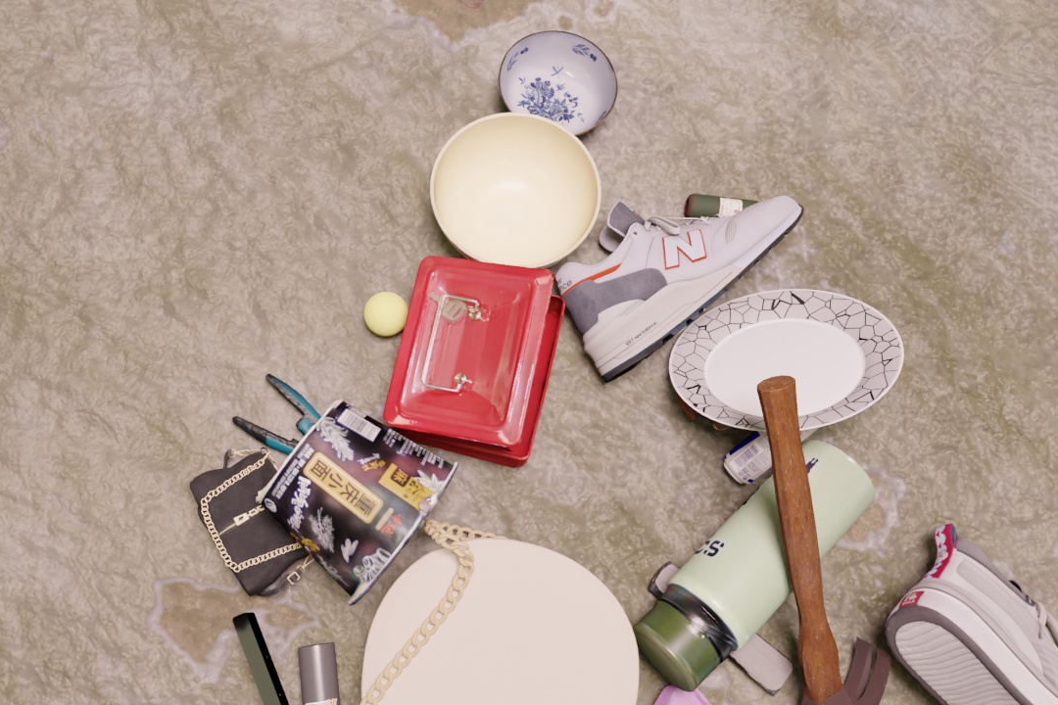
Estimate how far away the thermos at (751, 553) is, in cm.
73.7
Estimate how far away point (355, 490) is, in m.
0.660
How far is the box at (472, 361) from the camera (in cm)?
78.1
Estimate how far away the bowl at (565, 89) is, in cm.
86.9
